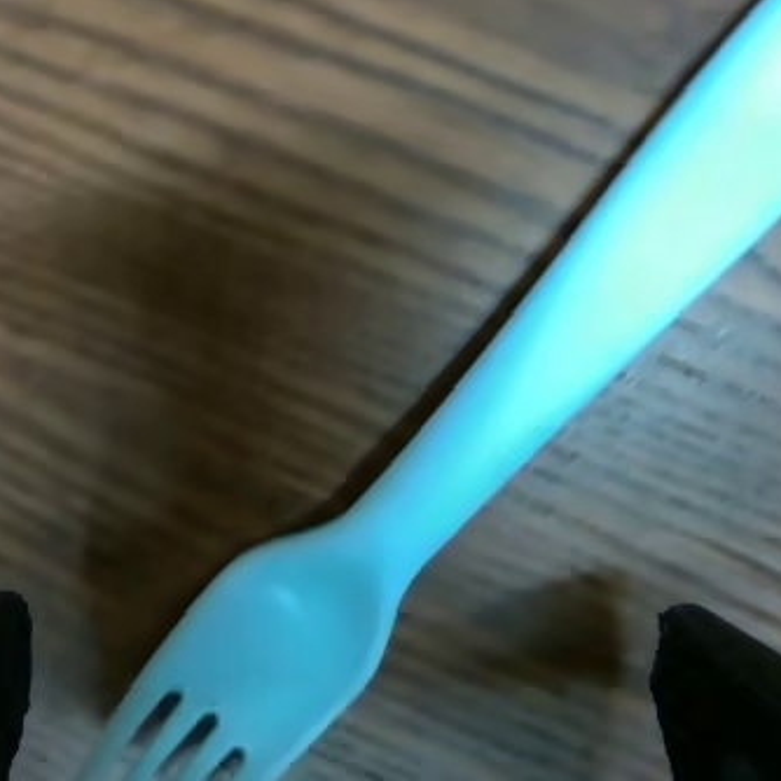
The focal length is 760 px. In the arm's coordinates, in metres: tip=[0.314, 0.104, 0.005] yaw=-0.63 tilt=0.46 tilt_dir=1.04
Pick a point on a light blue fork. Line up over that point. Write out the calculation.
Light blue fork: at (265, 660)
Going straight down, the gripper lands at: (344, 615)
Error right in the image ≈ -0.011 m
Error up in the image ≈ -0.007 m
Image right, in the arm's axes = (cos(yaw), sin(yaw)) = (cos(-0.63), sin(-0.63)) = (0.808, -0.589)
Image up, in the arm's axes = (-sin(yaw), cos(yaw)) = (0.589, 0.808)
Move = error right × image right + error up × image up = -0.011 × (0.808, -0.589) + (-0.007) × (0.589, 0.808) = (-0.013, 0.001) m
Target = tip + move = (0.314, 0.104) + (-0.013, 0.001) = (0.301, 0.105) m
Distance to move = √((-0.013)² + 0.001²) = 0.013 m
Lined up before moving (within 0.02 m)? 0.013 < 0.02, so yes
